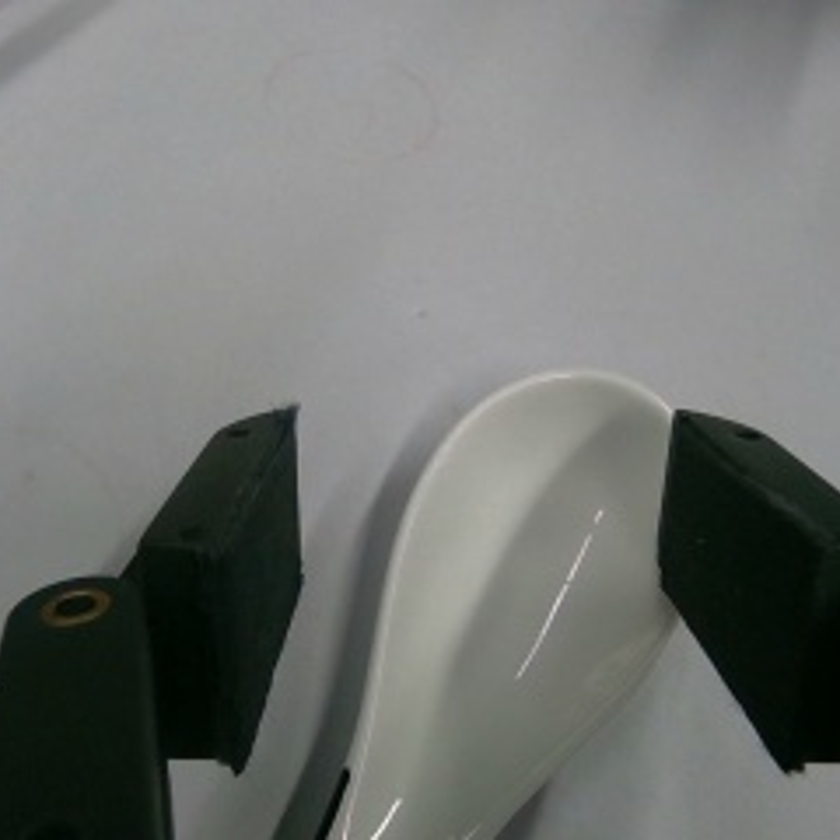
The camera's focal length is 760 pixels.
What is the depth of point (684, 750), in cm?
11.5
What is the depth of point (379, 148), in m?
0.169
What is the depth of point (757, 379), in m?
0.156
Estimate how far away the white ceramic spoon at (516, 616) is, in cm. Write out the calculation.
Actual span ~ 3.8 cm
Endpoints: (387, 588), (660, 648)
Span in pixels = sqrt((660 - 387)**2 + (648 - 588)**2) = 280 px
Distance from the camera = focal length * actual span / span in pixels = 760 * 3.8 / 280 = 10.3 cm
